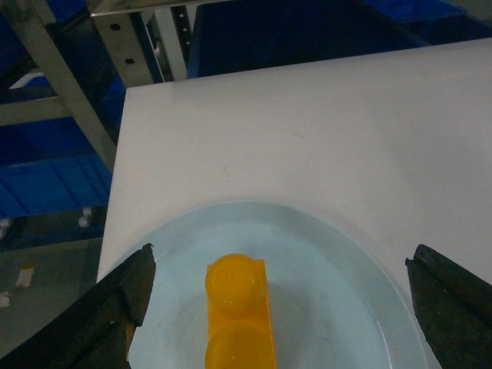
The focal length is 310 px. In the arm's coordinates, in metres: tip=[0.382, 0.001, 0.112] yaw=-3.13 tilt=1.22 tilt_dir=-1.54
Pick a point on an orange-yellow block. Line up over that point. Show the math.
Orange-yellow block: at (239, 315)
Spot straight below the gripper: (283, 339)
Gap right in the picture ≈ -0.019 m
Gap up in the picture ≈ -0.001 m
Picture right, in the arm's axes = (cos(yaw), sin(yaw)) = (cos(-3.13), sin(-3.13)) = (-1.000, -0.012)
Picture up, in the arm's axes = (-sin(yaw), cos(yaw)) = (0.012, -1.000)
Move = gap right × picture right + gap up × picture up = -0.019 × (-1.000, -0.012) + (-0.001) × (0.012, -1.000) = (0.019, 0.001) m
New position = tip + move = (0.382, 0.001) + (0.019, 0.001) = (0.401, 0.002) m
Length of the move = √(0.019² + 0.001²) = 0.019 m
Already lined up (within 0.02 m)? 0.019 < 0.02, so yes
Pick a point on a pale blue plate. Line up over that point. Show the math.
Pale blue plate: at (338, 308)
Spot straight below the gripper: (283, 339)
Gap right in the picture ≈ 0.034 m
Gap up in the picture ≈ 0.016 m
Picture right, in the arm's axes = (cos(yaw), sin(yaw)) = (cos(-3.13), sin(-3.13)) = (-1.000, -0.012)
Picture up, in the arm's axes = (-sin(yaw), cos(yaw)) = (0.012, -1.000)
Move = gap right × picture right + gap up × picture up = 0.034 × (-1.000, -0.012) + 0.016 × (0.012, -1.000) = (-0.034, -0.016) m
New position = tip + move = (0.382, 0.001) + (-0.034, -0.016) = (0.348, -0.015) m
Length of the move = √((-0.034)² + (-0.016)²) = 0.038 m
Already lined up (within 0.02 m)? 0.038 ≥ 0.02, so no
